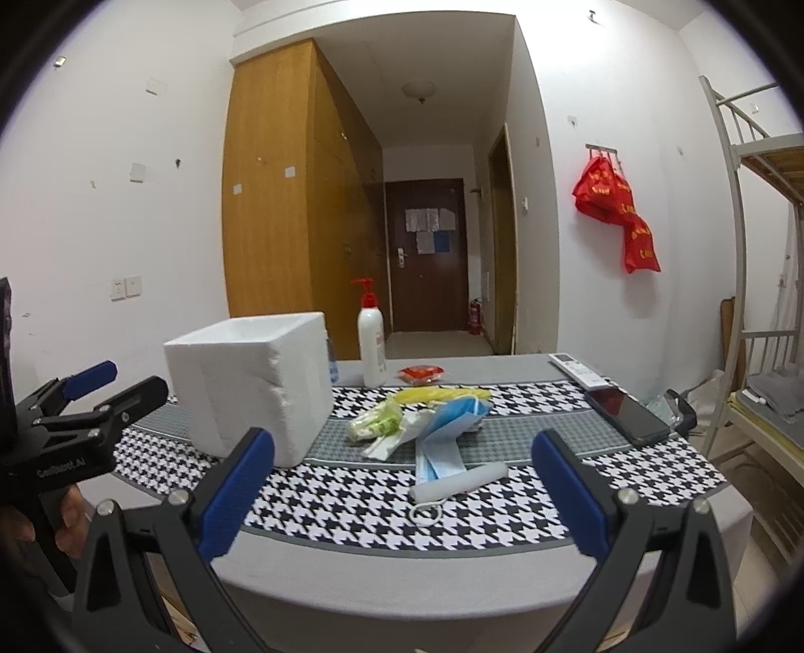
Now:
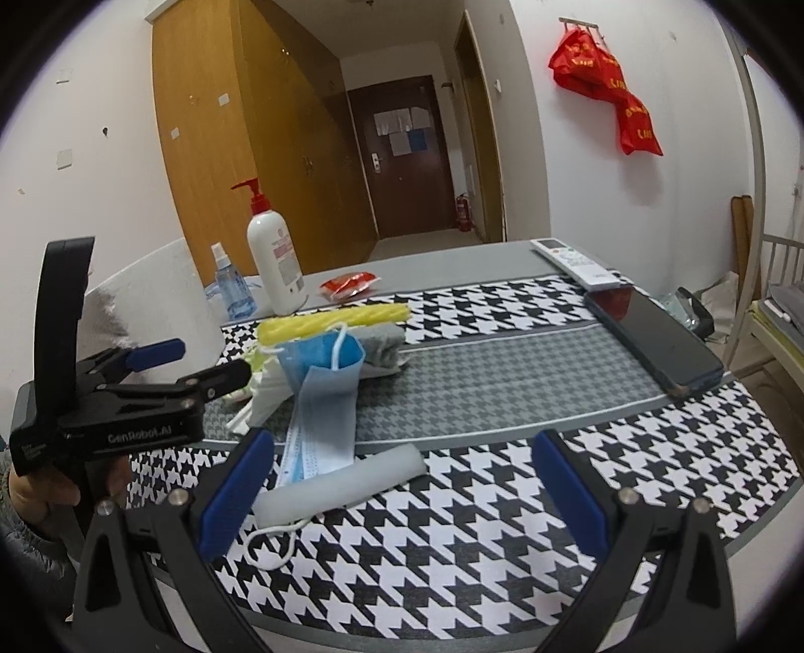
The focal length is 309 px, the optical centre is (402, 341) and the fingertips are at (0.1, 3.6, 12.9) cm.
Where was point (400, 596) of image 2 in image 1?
[509, 527]
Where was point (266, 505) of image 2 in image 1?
[418, 492]
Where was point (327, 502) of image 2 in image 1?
[456, 489]
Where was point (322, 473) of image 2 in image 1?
[449, 475]
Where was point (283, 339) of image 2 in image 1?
[421, 401]
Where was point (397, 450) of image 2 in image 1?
[492, 464]
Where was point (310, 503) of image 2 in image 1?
[446, 490]
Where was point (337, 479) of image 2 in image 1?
[460, 478]
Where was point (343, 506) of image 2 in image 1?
[464, 492]
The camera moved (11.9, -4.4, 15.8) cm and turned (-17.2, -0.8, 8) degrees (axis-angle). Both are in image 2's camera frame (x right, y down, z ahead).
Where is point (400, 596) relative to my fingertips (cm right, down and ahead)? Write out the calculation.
In image 1: (509, 527)
Lens distortion: too large to triangulate
Depth by eye ≈ 11.0 cm
Right of the camera ≈ -0.1 cm
Down from the camera ≈ 12.2 cm
From the fingertips = (right, down, depth) − fingertips = (-0.1, 12.2, 11.0) − (0.1, 3.6, 12.9) = (-0.2, 8.6, -1.9) cm
Between the fingers? no
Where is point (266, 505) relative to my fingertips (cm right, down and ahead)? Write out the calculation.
In image 1: (418, 492)
Lens distortion: too large to triangulate
Depth by eye ≈ 15.2 cm
Right of the camera ≈ -8.1 cm
Down from the camera ≈ 9.8 cm
From the fingertips = (right, down, depth) − fingertips = (-8.1, 9.8, 15.2) − (0.1, 3.6, 12.9) = (-8.2, 6.2, 2.3) cm
Between the fingers? no
